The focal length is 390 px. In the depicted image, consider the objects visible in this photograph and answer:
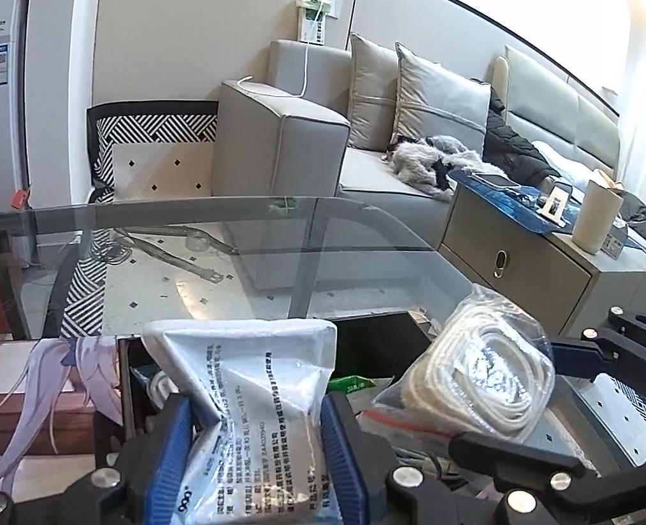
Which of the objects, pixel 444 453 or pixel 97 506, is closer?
pixel 97 506

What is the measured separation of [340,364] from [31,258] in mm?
340

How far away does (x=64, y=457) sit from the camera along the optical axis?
170mm

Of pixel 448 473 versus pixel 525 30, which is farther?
pixel 525 30

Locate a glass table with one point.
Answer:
(197,236)

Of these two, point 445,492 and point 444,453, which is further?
point 444,453

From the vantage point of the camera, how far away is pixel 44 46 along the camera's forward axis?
70.4cm

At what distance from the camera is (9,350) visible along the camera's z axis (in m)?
0.22

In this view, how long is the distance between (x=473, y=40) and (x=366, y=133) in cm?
101.4

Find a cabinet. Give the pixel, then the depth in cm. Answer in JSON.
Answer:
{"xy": [535, 274], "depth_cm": 73.1}

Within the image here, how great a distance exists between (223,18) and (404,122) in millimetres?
817

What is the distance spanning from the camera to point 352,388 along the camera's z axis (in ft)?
0.69

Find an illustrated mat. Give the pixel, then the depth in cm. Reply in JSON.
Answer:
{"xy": [6, 420], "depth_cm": 17.3}

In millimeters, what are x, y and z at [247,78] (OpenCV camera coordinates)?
(-285, -775, 1484)

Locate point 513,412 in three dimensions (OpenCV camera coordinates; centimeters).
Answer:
(8.1, 5.8, 13.9)

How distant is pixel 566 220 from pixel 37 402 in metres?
0.96

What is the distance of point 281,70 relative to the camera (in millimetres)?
1404

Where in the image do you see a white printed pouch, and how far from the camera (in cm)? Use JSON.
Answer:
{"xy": [261, 414], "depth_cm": 12.2}

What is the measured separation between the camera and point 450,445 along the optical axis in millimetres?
136

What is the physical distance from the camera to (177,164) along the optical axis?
155.0 centimetres

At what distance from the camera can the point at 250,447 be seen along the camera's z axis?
0.11 metres

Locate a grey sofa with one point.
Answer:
[388,134]
